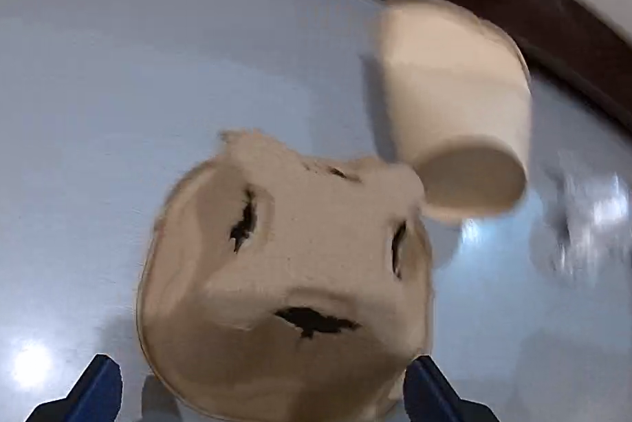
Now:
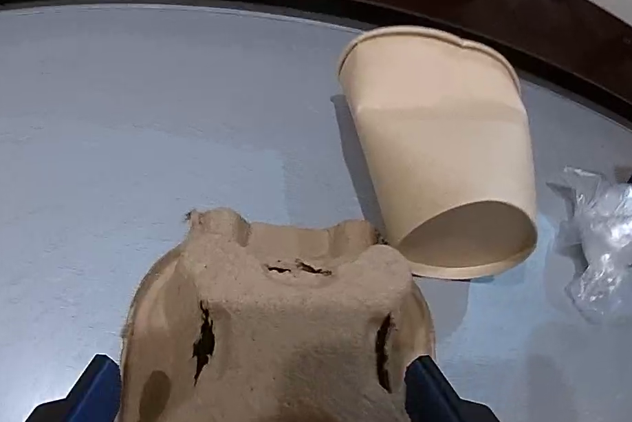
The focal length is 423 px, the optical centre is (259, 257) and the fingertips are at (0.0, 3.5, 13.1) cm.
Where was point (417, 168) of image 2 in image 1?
[432, 112]
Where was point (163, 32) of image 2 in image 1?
out of view
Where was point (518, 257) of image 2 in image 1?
[508, 207]
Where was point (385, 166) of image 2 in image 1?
[404, 109]
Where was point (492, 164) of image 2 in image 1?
[496, 120]
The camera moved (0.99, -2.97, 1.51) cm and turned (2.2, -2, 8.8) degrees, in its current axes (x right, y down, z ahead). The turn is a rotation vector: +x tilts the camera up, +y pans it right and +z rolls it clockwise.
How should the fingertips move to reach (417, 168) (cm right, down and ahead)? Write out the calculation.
Match in image 1: (432, 112)
Lens distortion: too large to triangulate
Estimated depth ≈ 12.5 cm
Right of the camera ≈ 5.0 cm
Down from the camera ≈ -2.8 cm
Offset = (right, down, depth) − fingertips = (5.0, -2.8, 12.5) − (0.0, 3.5, 13.1) = (5.0, -6.3, -0.6) cm
Between the fingers? no
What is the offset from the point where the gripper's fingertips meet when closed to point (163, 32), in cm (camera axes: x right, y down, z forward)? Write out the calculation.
Match in image 1: out of view, so can't triangulate
Estimated depth ≈ 20.9 cm
Right of the camera ≈ -5.4 cm
Down from the camera ≈ -12.6 cm
Offset = (right, down, depth) − fingertips = (-5.4, -12.6, 20.9) − (0.0, 3.5, 13.1) = (-5.4, -16.1, 7.8) cm
Between the fingers? no
